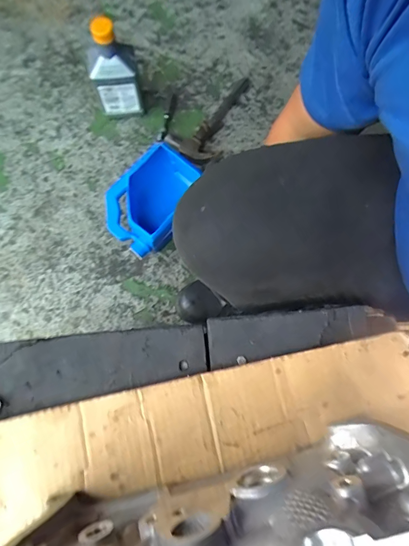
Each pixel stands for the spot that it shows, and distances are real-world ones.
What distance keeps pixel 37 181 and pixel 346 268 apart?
71.2cm

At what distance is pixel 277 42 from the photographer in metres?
0.89

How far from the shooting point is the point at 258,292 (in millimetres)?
328

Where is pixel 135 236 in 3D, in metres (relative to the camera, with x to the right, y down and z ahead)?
(-0.140, -0.074, 0.716)

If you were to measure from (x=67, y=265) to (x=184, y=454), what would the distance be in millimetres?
561

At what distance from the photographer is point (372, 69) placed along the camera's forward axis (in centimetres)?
25.7

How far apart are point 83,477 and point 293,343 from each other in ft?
0.69

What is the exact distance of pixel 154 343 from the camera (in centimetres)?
32.0

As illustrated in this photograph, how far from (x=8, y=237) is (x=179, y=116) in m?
0.47

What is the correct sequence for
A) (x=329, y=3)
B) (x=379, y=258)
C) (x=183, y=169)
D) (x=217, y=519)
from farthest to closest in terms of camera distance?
(x=183, y=169), (x=379, y=258), (x=329, y=3), (x=217, y=519)

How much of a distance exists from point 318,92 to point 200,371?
0.959 ft

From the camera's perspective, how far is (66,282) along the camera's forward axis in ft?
2.45

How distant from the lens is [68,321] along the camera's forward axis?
732 millimetres

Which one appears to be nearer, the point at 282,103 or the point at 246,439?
the point at 246,439

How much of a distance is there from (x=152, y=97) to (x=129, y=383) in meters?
0.74

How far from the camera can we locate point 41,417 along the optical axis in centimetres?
29.2

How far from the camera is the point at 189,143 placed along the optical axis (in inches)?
31.41

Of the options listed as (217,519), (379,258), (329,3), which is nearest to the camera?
(217,519)

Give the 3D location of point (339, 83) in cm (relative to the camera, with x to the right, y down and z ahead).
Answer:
(11.7, -16.4, 30.6)

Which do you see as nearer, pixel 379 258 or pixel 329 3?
pixel 329 3

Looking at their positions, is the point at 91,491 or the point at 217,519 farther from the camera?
the point at 91,491

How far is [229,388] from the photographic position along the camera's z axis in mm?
306

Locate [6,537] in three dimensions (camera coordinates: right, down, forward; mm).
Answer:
(-153, 204, 273)
